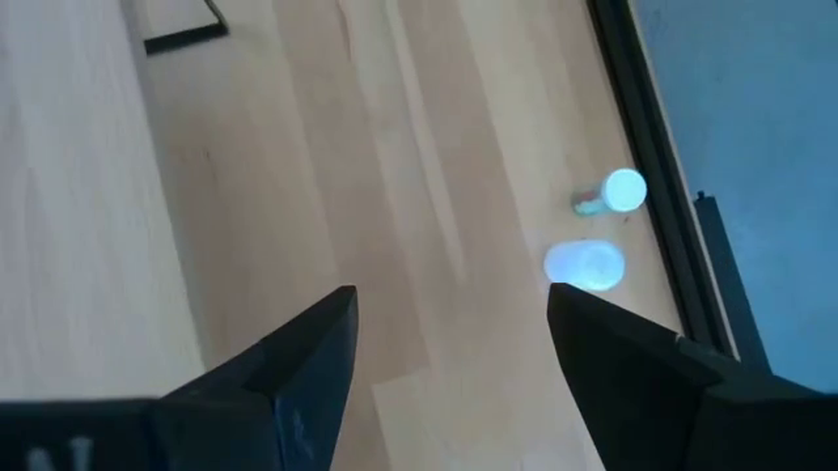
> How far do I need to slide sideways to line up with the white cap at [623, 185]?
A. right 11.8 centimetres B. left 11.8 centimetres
A
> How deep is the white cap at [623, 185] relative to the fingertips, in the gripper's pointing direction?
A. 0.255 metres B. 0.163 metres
B
